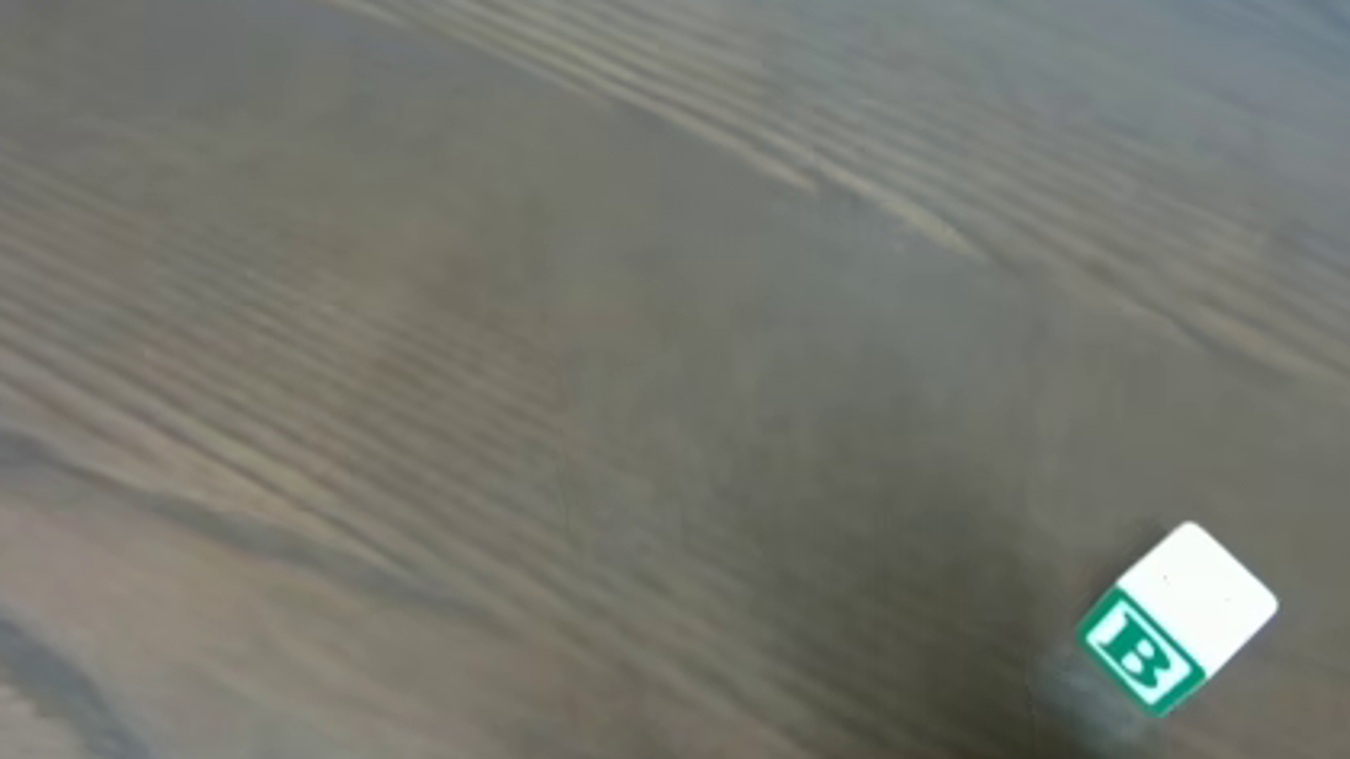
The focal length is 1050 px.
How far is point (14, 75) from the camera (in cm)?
32.1
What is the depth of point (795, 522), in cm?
27.7
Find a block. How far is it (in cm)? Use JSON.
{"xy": [1187, 606], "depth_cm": 24.6}
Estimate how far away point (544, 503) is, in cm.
26.9
